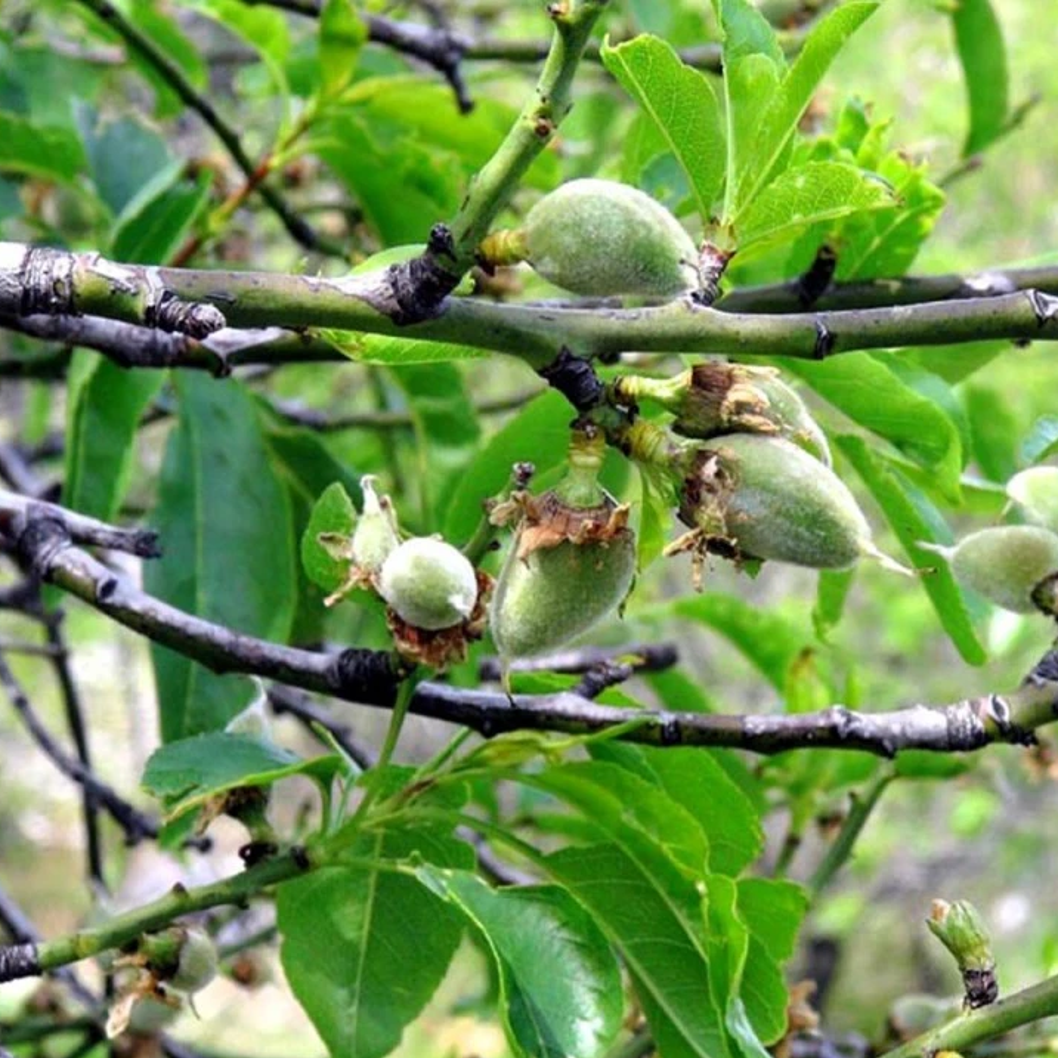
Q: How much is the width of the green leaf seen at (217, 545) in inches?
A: 0.7 in.
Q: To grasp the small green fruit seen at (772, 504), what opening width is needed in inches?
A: 0.4 in.
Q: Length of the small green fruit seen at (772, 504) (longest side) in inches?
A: 0.9 in.
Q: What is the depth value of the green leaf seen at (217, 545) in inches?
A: 14.9 in.
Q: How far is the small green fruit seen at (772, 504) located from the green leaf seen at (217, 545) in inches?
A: 5.3 in.
